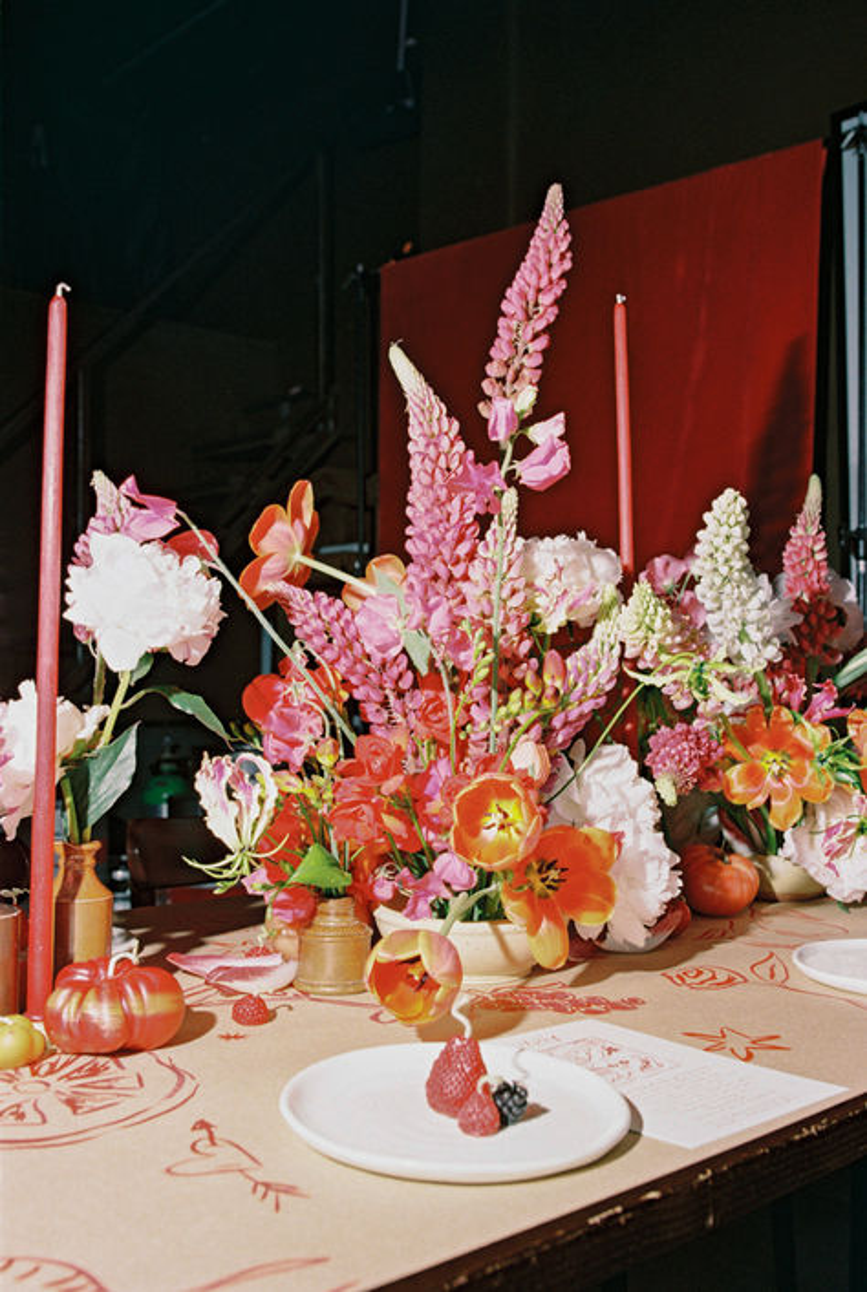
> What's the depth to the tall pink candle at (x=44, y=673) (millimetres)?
1298 millimetres from the camera.
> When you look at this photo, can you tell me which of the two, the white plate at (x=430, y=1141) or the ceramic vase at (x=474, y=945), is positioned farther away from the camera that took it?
The ceramic vase is deeper.
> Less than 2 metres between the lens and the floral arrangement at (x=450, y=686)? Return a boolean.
True
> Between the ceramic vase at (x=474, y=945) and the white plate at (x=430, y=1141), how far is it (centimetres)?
I'd say 35.7 centimetres.
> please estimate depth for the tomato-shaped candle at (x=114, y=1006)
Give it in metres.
Around 1.273 metres.
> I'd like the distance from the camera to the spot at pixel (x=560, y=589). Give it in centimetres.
Depth: 149.5 centimetres.
